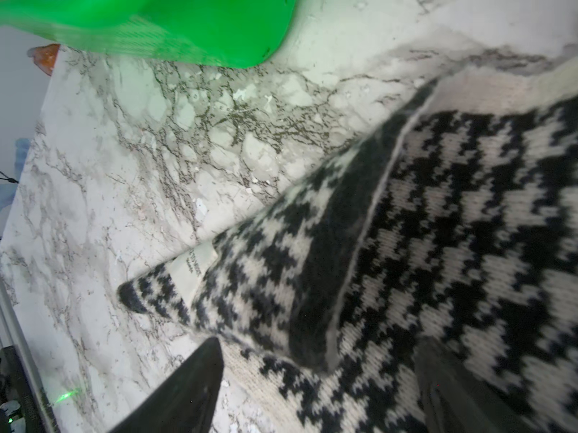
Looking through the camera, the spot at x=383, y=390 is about 11 cm away.
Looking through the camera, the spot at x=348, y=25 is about 15 cm away.
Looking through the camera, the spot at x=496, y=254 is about 8 cm away.
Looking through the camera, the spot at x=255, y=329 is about 11 cm away.
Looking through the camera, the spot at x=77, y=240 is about 30 cm away.
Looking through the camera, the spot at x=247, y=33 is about 14 cm away.
